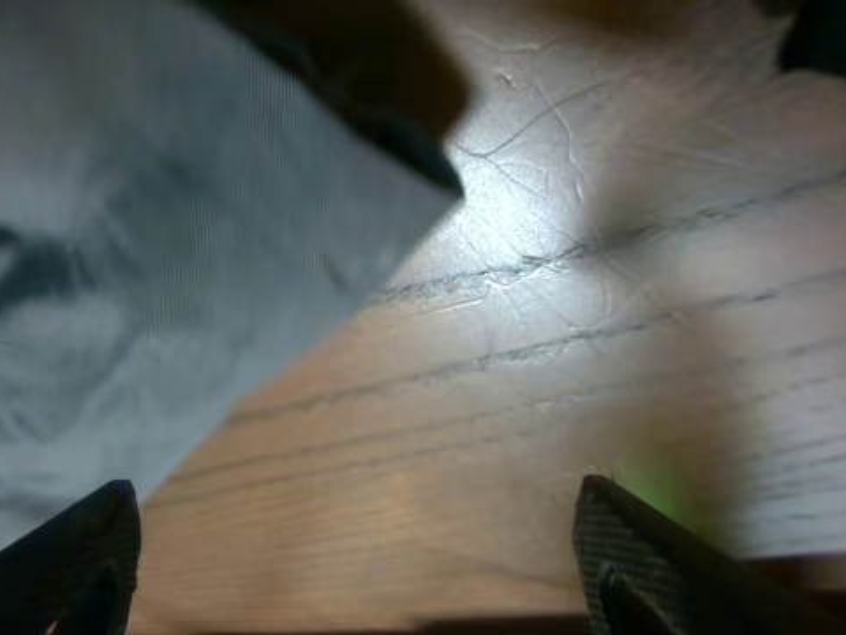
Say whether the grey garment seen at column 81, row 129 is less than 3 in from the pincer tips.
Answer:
no
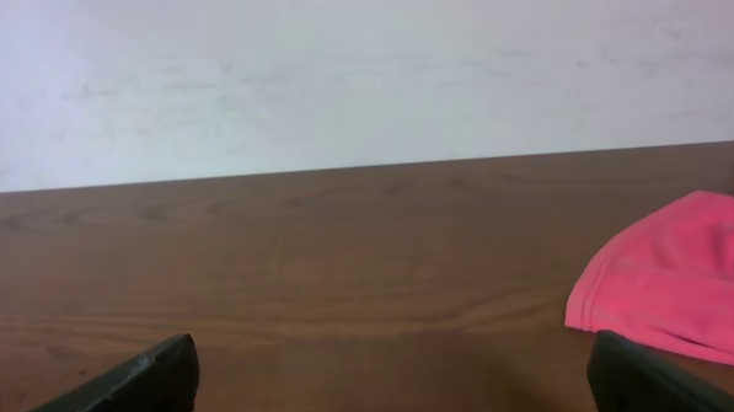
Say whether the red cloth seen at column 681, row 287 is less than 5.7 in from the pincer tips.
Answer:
no
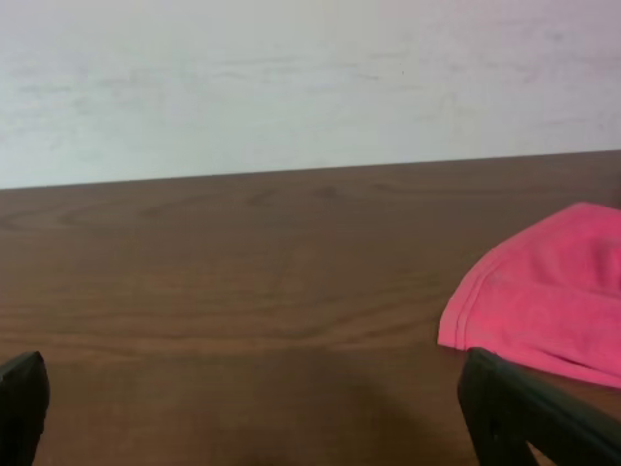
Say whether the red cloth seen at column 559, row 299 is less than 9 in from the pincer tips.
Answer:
no
